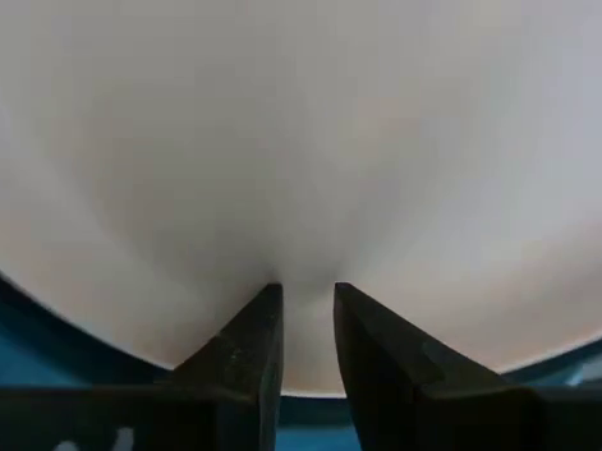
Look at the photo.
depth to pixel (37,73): 87 mm
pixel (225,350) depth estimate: 68 mm
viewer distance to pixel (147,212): 106 mm
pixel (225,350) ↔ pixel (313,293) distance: 56 mm
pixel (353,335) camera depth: 91 mm
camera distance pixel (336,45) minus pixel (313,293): -24 mm
